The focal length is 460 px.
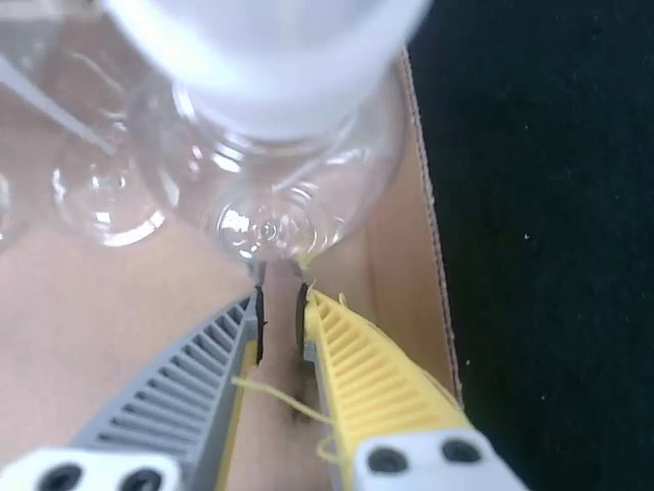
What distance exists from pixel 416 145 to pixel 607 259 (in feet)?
0.26

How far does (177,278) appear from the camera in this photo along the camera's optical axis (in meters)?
0.15

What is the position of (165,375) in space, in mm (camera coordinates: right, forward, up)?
(-31, 97, -28)

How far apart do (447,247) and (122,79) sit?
0.13 meters

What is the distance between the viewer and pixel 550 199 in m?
0.17

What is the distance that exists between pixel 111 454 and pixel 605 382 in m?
0.16

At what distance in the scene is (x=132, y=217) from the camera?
0.16 metres

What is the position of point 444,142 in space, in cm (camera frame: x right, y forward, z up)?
(4.8, 17.2, 3.6)

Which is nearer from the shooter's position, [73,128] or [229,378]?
[229,378]

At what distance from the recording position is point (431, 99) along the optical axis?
17.6 centimetres

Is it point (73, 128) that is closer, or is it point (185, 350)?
point (185, 350)

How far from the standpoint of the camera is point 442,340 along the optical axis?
0.515 feet

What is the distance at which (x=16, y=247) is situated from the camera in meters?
0.15

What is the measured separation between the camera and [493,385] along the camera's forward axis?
155 millimetres

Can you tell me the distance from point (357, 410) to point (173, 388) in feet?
0.12

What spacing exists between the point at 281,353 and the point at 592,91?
0.15 metres

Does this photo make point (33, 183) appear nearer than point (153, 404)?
No

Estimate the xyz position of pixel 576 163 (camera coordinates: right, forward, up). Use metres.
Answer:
(0.098, 0.175, 0.029)

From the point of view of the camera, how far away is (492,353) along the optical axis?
0.517 ft

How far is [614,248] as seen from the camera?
0.17 meters

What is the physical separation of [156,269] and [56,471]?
0.09 metres
